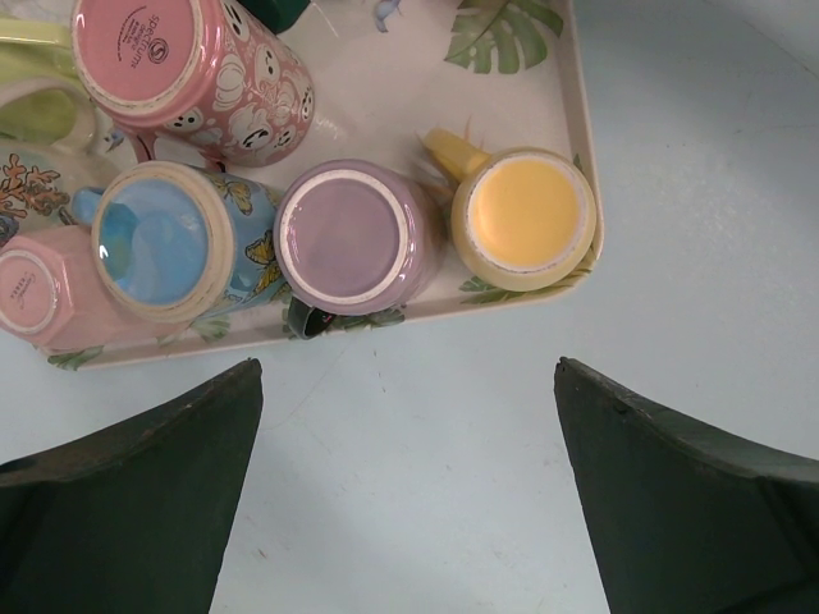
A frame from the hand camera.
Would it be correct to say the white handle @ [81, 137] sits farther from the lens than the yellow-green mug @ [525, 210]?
yes
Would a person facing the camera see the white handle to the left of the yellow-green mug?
no
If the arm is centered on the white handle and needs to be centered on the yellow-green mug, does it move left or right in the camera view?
right
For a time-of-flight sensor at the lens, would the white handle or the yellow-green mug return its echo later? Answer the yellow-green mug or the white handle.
the white handle
